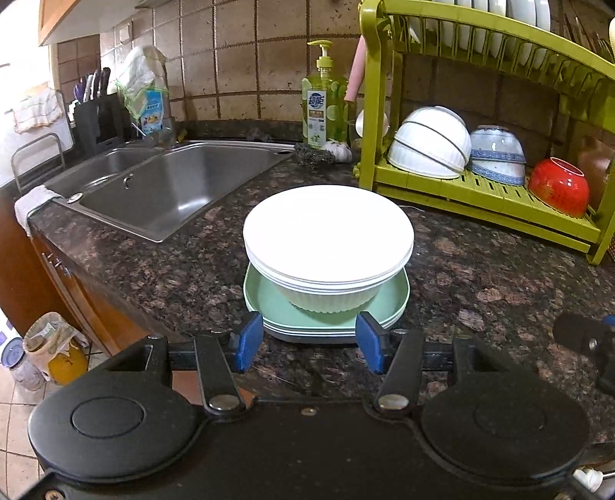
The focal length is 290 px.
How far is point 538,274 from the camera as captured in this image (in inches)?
11.40

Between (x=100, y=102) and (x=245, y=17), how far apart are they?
686mm

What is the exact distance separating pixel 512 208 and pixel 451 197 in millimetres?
99

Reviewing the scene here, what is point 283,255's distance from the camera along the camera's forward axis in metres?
0.196

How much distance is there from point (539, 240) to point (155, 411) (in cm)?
51.0

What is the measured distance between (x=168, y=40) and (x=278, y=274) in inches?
40.37

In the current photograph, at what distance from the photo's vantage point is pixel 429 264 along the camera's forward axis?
0.312 metres

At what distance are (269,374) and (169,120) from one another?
819mm

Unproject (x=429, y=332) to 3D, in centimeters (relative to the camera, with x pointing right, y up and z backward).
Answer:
(10.6, -7.3, -23.3)

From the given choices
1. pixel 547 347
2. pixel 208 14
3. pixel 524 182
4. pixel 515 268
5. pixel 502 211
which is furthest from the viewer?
pixel 208 14

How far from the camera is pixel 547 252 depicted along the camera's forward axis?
0.328 m

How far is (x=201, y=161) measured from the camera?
0.803m

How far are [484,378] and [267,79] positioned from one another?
819mm

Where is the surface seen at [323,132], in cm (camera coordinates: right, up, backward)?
(2.9, 26.5, -61.1)

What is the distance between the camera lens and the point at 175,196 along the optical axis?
0.815 meters

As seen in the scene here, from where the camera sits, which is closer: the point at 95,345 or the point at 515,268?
the point at 515,268

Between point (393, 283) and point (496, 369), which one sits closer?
point (496, 369)

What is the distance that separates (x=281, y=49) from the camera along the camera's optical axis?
0.622m

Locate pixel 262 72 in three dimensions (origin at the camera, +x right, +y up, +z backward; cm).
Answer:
(-13.2, 49.1, -67.8)

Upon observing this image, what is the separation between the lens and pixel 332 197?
0.861ft

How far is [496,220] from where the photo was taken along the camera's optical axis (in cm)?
36.5

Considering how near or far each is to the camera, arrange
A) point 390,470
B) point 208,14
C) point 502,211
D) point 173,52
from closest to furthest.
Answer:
1. point 390,470
2. point 502,211
3. point 208,14
4. point 173,52
